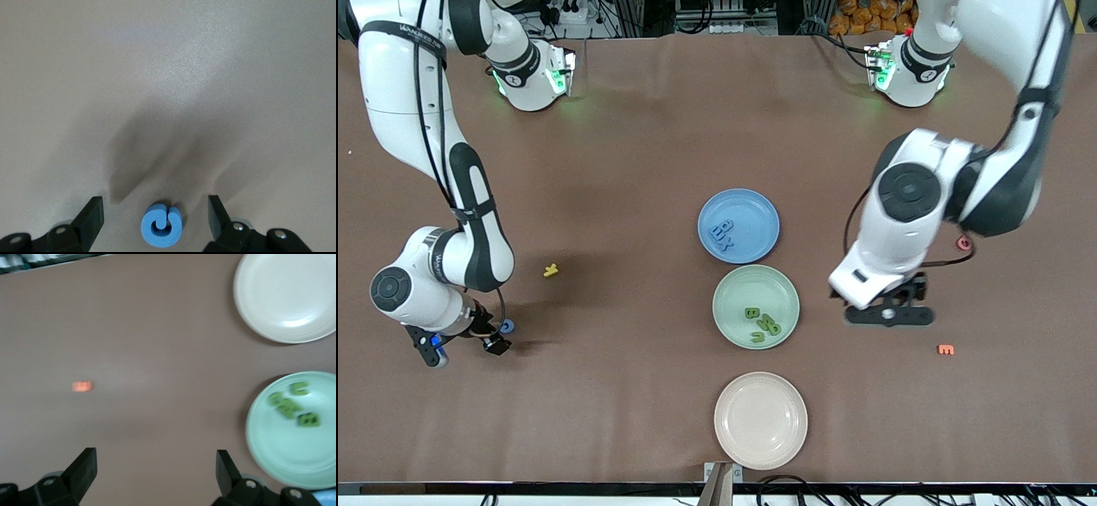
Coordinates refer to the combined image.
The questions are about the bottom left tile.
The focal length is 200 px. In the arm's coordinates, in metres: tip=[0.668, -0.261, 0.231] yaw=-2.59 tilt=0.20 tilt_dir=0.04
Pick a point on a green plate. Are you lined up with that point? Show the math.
Green plate: at (294, 453)
Going straight down, the gripper lands at: (185, 414)
Offset right in the image: about 0.194 m
Offset up in the image: about -0.068 m
Image right, in the arm's axes = (cos(yaw), sin(yaw)) = (cos(-2.59), sin(-2.59)) = (-0.852, -0.524)
Image up, in the arm's axes = (-sin(yaw), cos(yaw)) = (0.524, -0.852)
Move = offset right * image right + offset up * image up = 0.194 * (-0.852, -0.524) + (-0.068) * (0.524, -0.852) = (-0.201, -0.044) m
Target = tip + move = (0.668, -0.261) + (-0.201, -0.044) = (0.467, -0.305) m
Distance to move = sqrt((-0.201)^2 + (-0.044)^2) = 0.206 m
Lined up (within 0.02 m)? 0.206 >= 0.02, so no
